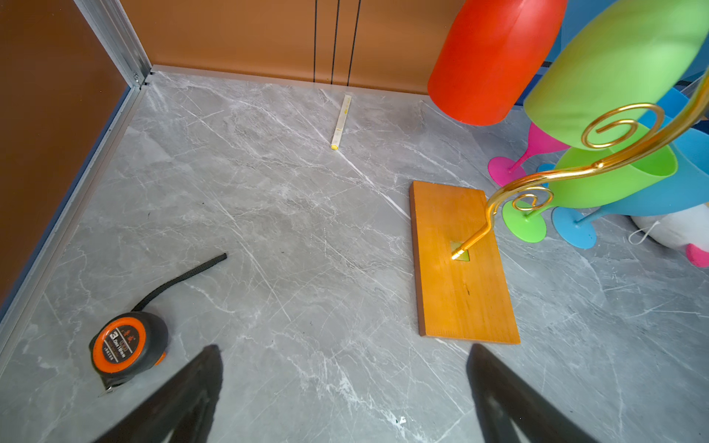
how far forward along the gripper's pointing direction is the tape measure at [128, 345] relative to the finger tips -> Something like 4.0 in.
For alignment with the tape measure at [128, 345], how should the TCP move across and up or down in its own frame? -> You'd move 8.0 in to the left and 4.7 in down.
